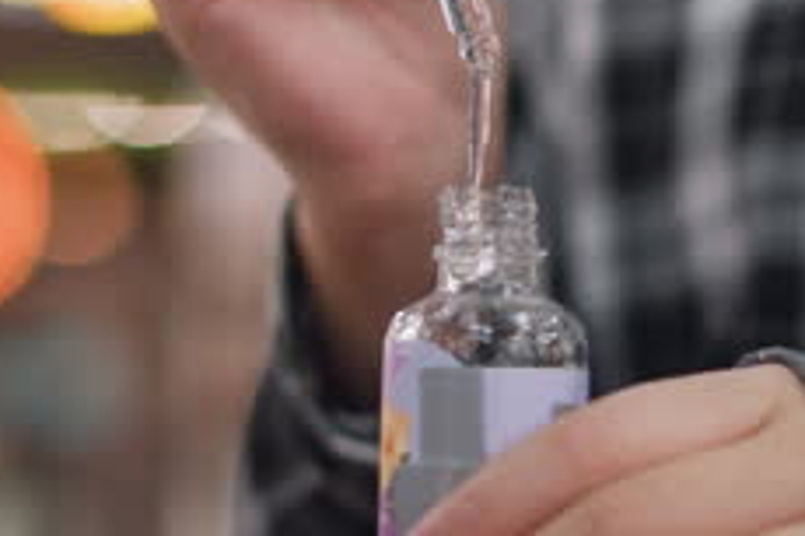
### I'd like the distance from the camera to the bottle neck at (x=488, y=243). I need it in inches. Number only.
18

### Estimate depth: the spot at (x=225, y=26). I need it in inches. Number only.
23

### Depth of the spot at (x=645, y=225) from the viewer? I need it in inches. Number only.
30

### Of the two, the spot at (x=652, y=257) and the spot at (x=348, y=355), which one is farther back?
spot at (x=652, y=257)

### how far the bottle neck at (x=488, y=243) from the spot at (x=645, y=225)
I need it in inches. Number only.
11

